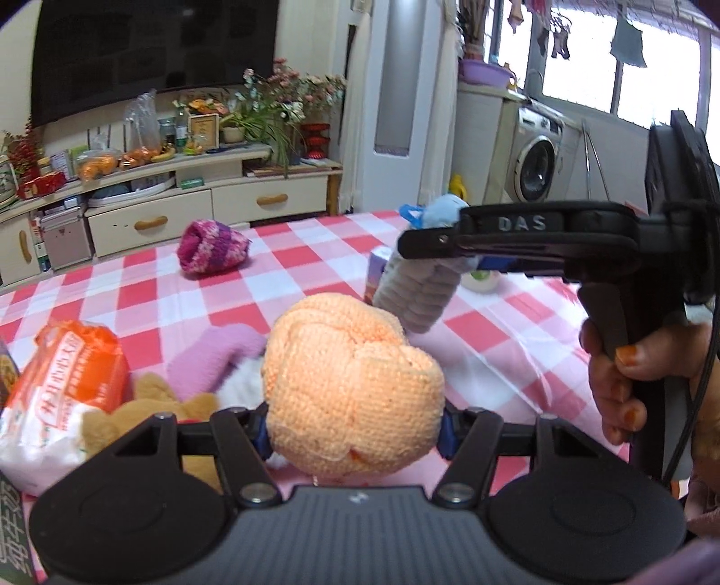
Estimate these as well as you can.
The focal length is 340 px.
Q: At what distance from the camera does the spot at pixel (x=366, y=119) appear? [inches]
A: 51.4 inches
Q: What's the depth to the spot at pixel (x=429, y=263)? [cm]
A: 20.2 centimeters
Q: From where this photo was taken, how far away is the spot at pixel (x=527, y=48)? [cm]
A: 177.6 centimeters
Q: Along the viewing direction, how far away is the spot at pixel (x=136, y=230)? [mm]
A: 1092 millimeters
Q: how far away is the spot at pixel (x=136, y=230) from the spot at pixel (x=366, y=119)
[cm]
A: 108.3 centimeters
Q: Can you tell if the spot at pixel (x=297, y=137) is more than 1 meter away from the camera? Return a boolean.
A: true
